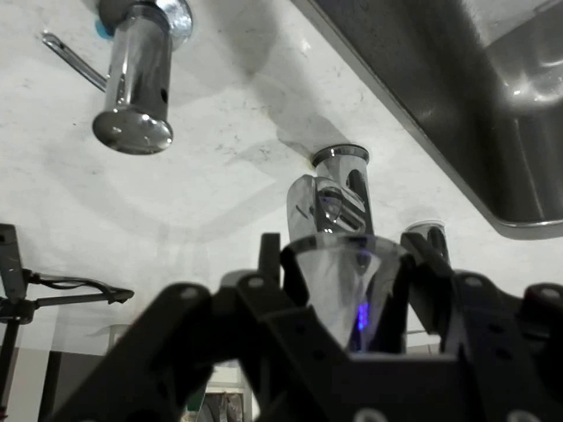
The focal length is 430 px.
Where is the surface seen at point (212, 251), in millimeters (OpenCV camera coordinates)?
(-96, 56, 591)

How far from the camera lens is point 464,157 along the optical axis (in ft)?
1.89

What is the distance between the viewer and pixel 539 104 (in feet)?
2.10

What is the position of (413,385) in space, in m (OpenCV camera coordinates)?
(0.027, 0.036, 0.089)

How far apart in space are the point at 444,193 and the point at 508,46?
0.27 m

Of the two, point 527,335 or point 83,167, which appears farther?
point 83,167

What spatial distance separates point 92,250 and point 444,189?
1.456 feet

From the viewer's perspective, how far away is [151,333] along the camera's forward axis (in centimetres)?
10.0

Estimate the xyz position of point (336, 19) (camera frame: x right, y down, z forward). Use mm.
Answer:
(35, -123, 280)

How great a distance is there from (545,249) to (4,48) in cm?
69.2

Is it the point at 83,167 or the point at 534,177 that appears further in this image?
the point at 534,177

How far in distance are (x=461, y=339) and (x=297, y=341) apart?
0.04 metres

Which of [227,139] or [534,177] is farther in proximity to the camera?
[534,177]

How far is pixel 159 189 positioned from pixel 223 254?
0.665ft

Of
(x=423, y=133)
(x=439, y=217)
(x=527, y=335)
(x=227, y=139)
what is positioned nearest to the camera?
(x=527, y=335)

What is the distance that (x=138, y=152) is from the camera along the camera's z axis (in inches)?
8.58

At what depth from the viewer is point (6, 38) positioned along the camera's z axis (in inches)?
9.70

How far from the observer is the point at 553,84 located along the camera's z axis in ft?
2.06

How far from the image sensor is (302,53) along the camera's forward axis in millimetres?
272

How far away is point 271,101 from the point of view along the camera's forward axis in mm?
312

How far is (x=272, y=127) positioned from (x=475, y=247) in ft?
1.35

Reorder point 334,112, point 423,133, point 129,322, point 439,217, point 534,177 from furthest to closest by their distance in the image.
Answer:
point 129,322 → point 534,177 → point 439,217 → point 423,133 → point 334,112

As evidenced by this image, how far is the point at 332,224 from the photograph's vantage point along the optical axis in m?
0.32
